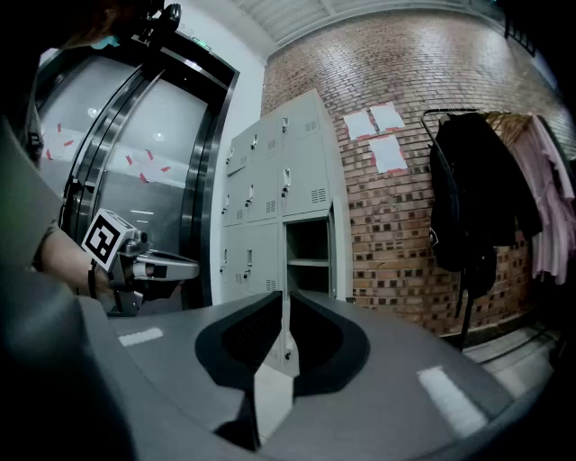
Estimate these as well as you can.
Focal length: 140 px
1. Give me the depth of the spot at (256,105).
1.546 m
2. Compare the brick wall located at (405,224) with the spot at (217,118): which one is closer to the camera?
The brick wall located at (405,224)
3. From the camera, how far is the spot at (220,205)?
1.067 m
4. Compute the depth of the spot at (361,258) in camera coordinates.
0.847 m
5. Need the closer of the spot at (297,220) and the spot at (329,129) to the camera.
The spot at (297,220)
